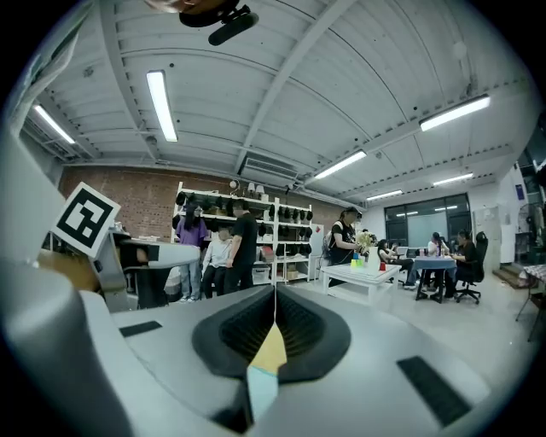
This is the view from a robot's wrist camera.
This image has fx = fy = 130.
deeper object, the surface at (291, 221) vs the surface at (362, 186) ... the surface at (362, 186)
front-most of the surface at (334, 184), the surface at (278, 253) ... the surface at (278, 253)
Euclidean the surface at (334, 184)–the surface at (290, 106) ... 10.2 feet
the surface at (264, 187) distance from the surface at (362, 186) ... 10.9 feet
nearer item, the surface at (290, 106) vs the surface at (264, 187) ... the surface at (290, 106)
